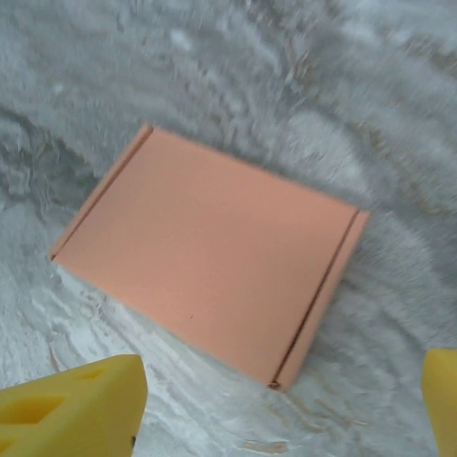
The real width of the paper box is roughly 0.102m.
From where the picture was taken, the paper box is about 0.200m away.
